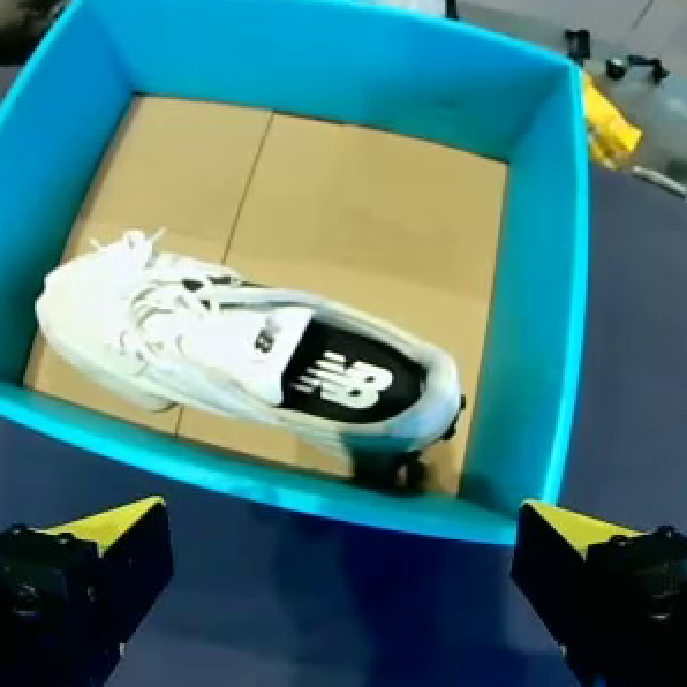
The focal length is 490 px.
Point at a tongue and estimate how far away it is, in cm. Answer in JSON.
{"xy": [247, 342], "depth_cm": 24.3}
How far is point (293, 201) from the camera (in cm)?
37.8
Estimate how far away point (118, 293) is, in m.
0.28
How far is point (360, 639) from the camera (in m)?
0.31
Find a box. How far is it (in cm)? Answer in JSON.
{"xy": [349, 63], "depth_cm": 32.1}
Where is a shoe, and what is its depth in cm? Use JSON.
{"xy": [169, 330], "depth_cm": 25.8}
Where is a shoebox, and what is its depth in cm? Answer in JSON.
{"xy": [395, 111], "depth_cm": 36.7}
